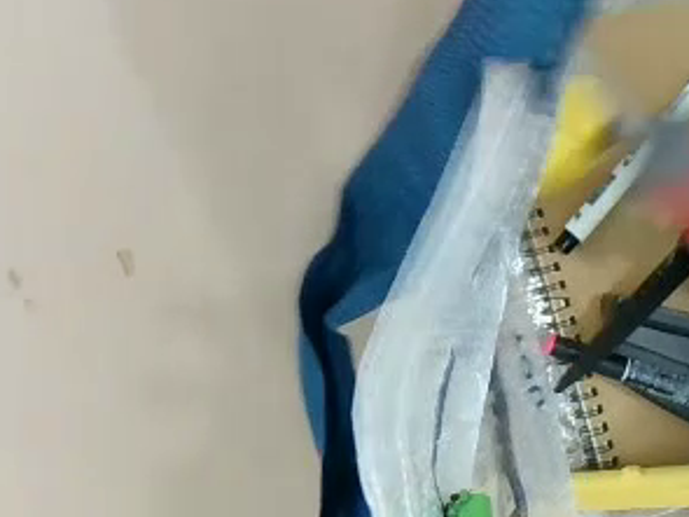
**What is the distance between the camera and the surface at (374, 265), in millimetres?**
376

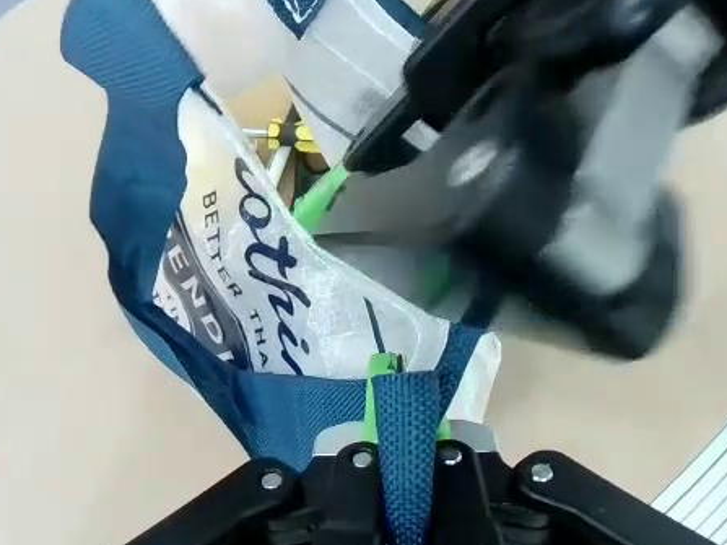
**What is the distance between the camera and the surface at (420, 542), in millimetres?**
98

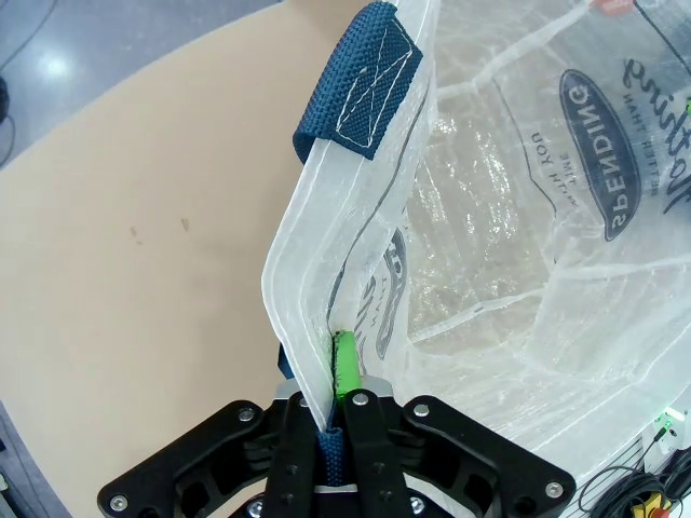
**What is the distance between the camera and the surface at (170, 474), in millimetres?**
78

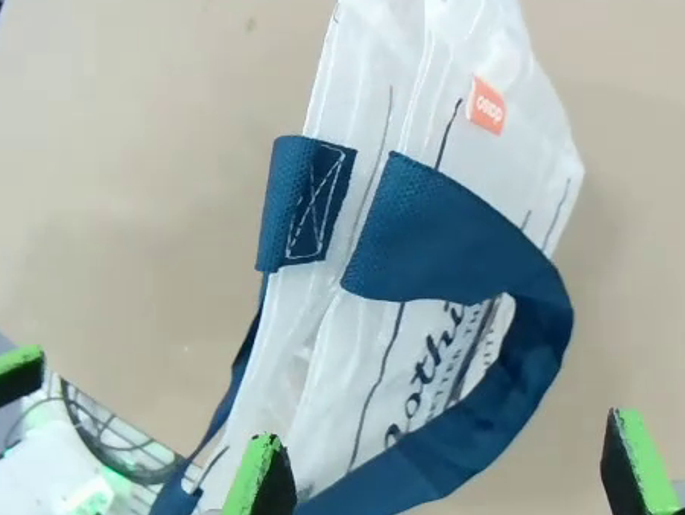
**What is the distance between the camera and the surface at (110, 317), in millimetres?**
524

